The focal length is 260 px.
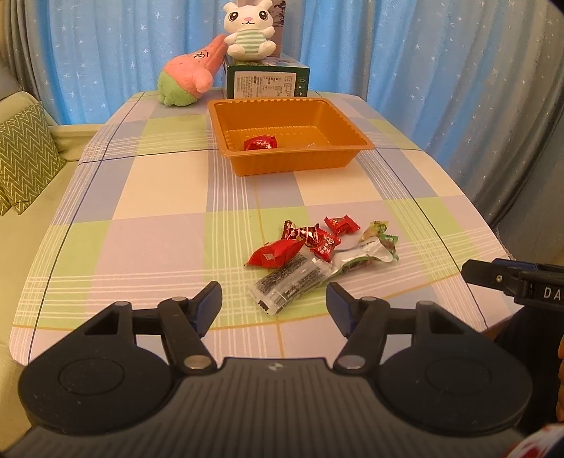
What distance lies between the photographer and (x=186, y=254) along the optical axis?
31.2 cm

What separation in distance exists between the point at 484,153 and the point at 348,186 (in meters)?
0.99

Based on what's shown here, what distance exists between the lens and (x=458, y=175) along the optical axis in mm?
1063

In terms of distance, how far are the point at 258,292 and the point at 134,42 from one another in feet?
3.53

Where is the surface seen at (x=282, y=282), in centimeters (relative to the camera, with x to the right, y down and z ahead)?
(0.8, 6.3, 27.3)

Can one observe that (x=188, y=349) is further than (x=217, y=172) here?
No

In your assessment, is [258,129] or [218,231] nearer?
[218,231]

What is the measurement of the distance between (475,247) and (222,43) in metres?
0.77

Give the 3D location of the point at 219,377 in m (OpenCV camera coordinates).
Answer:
(-0.013, 0.037, 0.054)

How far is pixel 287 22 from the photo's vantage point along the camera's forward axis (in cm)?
66.8

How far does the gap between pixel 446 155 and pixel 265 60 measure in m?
0.96

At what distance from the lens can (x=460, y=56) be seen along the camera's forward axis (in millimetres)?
688

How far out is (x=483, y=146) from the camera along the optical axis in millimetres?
897

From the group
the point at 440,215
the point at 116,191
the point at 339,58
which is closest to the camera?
the point at 116,191

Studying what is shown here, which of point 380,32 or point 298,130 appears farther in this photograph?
point 380,32

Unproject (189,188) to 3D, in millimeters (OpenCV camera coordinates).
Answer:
(-135, -55, 400)

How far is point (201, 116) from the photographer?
58.2 centimetres

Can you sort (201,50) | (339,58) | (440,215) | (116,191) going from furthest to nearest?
(339,58) > (201,50) > (440,215) > (116,191)

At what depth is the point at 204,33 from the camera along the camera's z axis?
0.77 metres

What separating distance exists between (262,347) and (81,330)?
20.7 centimetres

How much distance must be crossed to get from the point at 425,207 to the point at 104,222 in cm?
54.1

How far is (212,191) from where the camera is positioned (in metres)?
0.40

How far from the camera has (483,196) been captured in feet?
3.40
